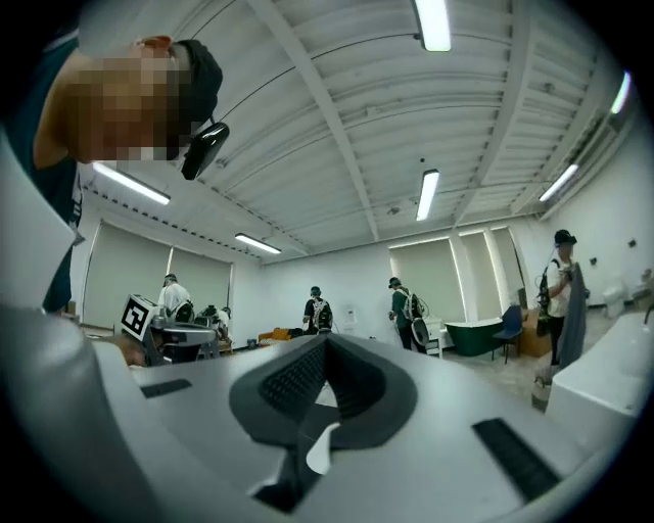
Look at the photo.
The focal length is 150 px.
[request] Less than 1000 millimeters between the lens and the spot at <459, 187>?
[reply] no
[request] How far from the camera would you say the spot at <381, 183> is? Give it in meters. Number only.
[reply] 1.959
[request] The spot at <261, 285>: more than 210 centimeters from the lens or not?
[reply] yes
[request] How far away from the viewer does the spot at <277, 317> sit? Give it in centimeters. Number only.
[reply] 410.6
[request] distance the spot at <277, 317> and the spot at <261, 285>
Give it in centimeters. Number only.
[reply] 120.0
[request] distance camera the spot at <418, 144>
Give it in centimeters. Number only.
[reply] 133.3
